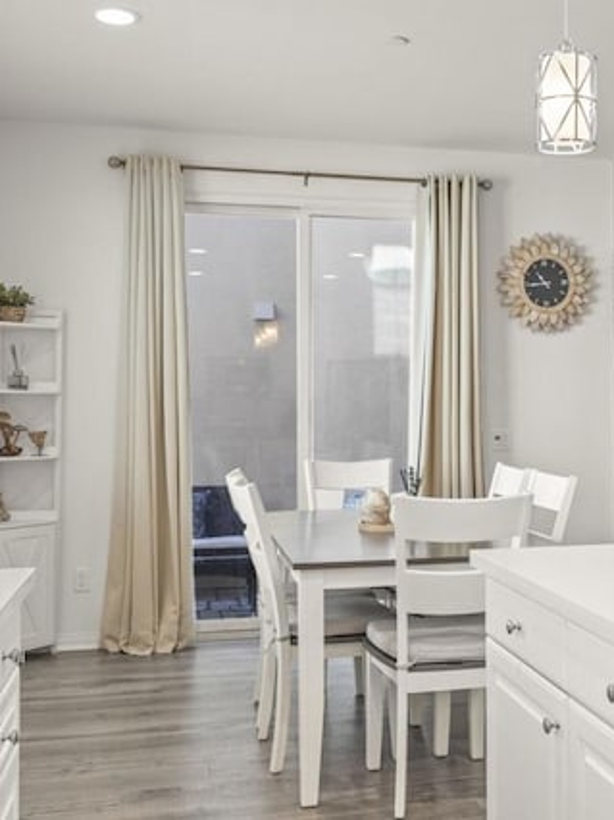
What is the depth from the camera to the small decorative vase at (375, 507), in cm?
371.7
